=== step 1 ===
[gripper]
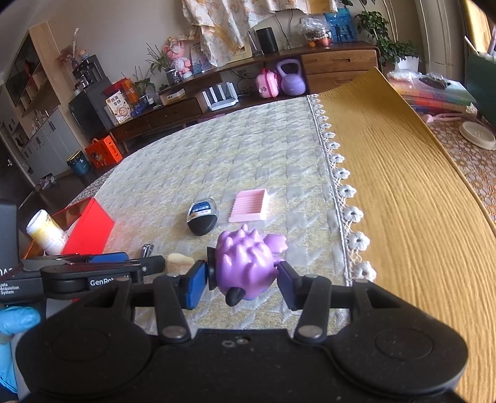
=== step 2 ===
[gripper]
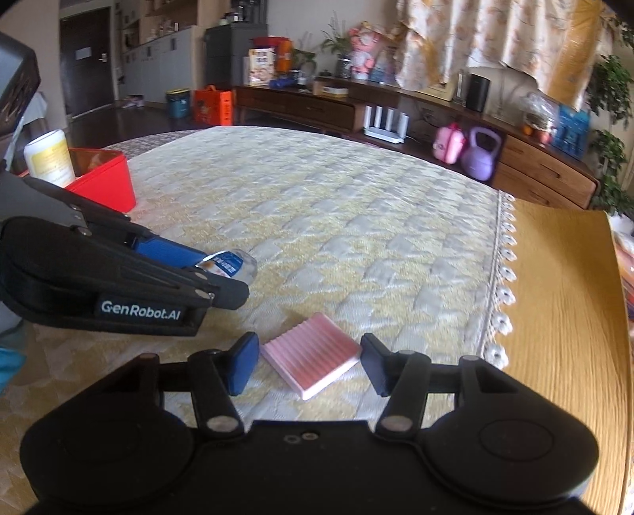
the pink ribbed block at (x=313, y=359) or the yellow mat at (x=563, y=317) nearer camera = The pink ribbed block.
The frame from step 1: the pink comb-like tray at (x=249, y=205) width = 1.7 inches.
